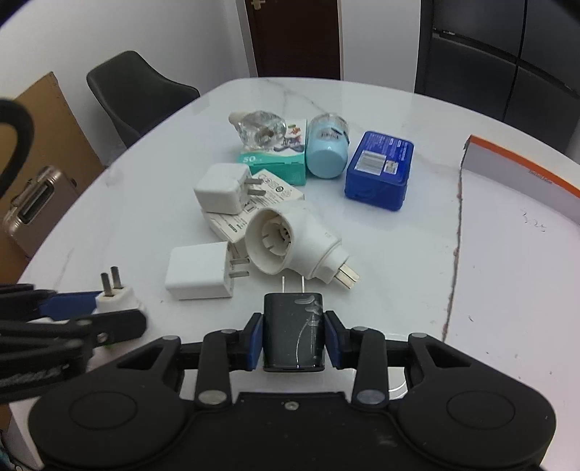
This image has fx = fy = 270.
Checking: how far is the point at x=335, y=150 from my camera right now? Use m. 0.249
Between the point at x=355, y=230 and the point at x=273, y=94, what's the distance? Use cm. 36.0
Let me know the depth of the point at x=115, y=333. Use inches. 4.8
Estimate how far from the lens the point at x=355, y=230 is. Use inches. 9.3
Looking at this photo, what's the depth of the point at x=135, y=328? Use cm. 13.8
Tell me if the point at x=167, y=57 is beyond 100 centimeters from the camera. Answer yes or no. Yes.
